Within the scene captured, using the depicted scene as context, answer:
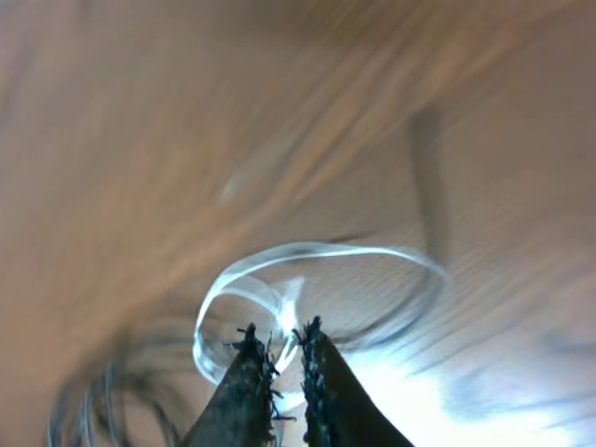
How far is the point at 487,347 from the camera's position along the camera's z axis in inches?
12.54

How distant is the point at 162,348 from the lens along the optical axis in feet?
1.23

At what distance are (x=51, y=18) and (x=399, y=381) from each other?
0.48 m

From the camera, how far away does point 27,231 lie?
15.90 inches

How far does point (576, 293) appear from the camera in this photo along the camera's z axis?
305mm

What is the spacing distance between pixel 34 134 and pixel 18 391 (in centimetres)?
27.4

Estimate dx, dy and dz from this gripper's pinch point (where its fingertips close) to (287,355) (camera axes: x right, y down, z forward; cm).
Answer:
(-0.4, 8.0, 25.5)

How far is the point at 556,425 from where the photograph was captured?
310 mm

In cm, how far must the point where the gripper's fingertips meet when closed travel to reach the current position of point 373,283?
24.9

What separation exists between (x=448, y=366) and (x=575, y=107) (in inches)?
8.47

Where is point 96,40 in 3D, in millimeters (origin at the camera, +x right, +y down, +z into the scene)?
(-198, -180, 380)

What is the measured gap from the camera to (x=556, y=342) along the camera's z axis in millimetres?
309

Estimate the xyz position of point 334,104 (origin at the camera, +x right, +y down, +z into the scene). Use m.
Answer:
(0.030, -0.099, 0.336)

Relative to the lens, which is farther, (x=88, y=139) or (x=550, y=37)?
(x=88, y=139)

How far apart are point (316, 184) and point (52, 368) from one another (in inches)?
13.07

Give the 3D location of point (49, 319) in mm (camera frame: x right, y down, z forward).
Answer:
(-259, 100, 401)

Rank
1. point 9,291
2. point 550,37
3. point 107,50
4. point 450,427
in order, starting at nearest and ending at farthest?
point 550,37 < point 450,427 < point 107,50 < point 9,291

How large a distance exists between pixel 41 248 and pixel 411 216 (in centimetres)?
36.5

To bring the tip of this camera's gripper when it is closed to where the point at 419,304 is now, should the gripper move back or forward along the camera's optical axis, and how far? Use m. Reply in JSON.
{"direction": "forward", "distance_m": 0.233}

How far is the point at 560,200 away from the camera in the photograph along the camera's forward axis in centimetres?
30.5

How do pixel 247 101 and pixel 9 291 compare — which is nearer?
pixel 247 101

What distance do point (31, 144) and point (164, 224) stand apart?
175mm

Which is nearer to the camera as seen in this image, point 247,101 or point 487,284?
point 487,284

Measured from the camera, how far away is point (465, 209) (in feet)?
1.05

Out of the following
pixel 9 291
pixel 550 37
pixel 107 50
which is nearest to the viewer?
pixel 550 37

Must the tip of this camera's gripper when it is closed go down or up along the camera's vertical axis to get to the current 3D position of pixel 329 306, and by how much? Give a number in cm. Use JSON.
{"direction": "down", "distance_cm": 3.5}

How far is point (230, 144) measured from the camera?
0.36 meters
